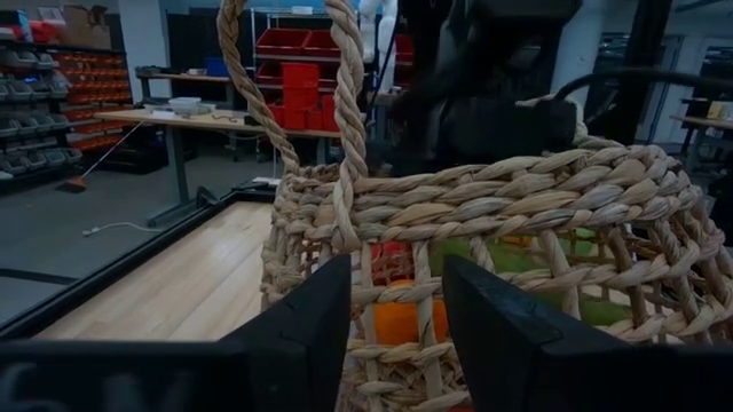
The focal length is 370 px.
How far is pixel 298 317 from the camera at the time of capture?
67 mm

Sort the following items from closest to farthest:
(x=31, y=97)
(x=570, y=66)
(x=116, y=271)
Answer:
(x=116, y=271)
(x=31, y=97)
(x=570, y=66)

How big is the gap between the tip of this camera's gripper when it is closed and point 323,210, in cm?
7.9

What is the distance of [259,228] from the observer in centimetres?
66.1

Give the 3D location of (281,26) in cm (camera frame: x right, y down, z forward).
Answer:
(-83.7, -173.8, 350.1)

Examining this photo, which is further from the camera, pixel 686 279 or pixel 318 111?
pixel 318 111

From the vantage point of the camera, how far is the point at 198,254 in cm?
55.5

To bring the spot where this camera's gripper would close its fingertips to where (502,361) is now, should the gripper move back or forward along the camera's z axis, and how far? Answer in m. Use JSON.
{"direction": "back", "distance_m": 0.039}

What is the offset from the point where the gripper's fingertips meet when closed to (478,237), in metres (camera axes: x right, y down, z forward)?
(0.032, -0.008, 0.036)

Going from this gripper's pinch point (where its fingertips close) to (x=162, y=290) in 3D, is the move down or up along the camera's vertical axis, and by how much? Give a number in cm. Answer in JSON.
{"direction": "down", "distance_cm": 8.2}

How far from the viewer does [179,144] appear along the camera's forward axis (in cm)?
274.6

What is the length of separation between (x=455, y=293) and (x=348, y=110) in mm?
102

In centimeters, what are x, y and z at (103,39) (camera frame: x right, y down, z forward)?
(-262.1, -168.2, 361.8)

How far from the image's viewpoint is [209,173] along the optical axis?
3519 mm

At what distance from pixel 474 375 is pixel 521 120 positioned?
168 mm

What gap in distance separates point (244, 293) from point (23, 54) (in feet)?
14.079

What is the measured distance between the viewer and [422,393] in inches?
5.53

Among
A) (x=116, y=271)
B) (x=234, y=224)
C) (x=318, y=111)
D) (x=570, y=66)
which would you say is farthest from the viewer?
(x=570, y=66)

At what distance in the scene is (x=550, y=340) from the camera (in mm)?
60

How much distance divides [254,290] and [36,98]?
4.238m

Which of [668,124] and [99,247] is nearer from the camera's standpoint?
[99,247]

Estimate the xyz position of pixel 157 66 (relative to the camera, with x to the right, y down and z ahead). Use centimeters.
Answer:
(-215.5, -145.4, 373.7)

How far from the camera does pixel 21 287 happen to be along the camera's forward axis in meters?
1.888

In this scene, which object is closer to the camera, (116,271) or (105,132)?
(116,271)

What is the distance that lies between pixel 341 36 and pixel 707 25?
5.875 metres

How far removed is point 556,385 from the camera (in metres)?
0.055

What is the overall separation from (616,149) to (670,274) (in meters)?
0.053
